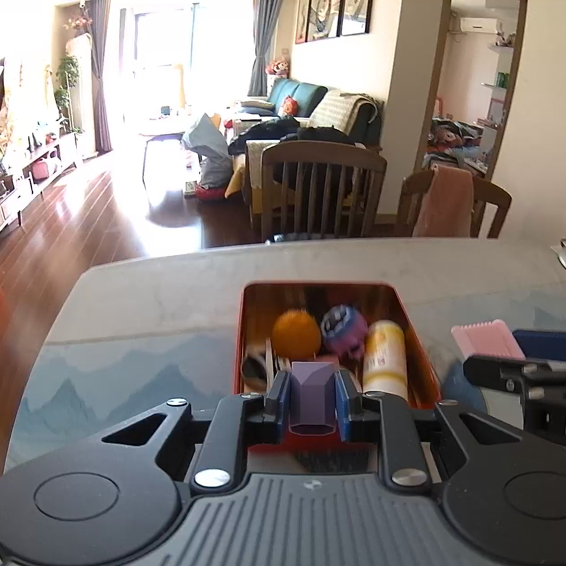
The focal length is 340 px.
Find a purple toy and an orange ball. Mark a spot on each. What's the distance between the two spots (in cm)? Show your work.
Purple toy: at (344, 329), depth ≈ 35.3 cm
Orange ball: at (295, 334), depth ≈ 34.2 cm
Difference across the image ≈ 5.1 cm
Depth difference = 35.3 - 34.2 = 1.1 cm
Total distance = sqrt(difference across the image^2 + depth difference^2) = sqrt(5.1^2 + 1.1^2) = 5.2 cm
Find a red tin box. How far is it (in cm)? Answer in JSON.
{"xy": [423, 354], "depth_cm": 32.0}
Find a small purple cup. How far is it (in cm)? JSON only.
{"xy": [312, 396], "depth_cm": 12.8}
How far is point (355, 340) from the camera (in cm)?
35.4
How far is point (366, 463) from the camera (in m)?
0.287
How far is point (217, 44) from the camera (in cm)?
337.8
